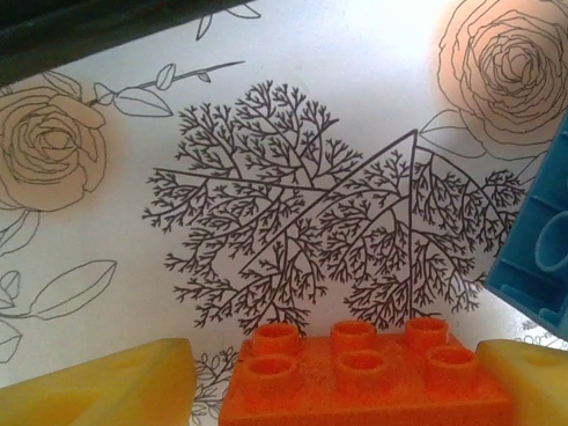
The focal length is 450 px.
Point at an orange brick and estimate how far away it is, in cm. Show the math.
Pixel: (363, 399)
Endpoints: (227, 394), (502, 394)
Size in pixels = 502 − 227 = 275 px
Real size ≈ 4.6 cm
Depth = focal length × real size ÷ size in pixels = 450 × 4.6 ÷ 275 = 7.5 cm
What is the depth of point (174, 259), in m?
0.098
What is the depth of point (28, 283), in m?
0.095
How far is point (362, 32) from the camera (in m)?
0.099
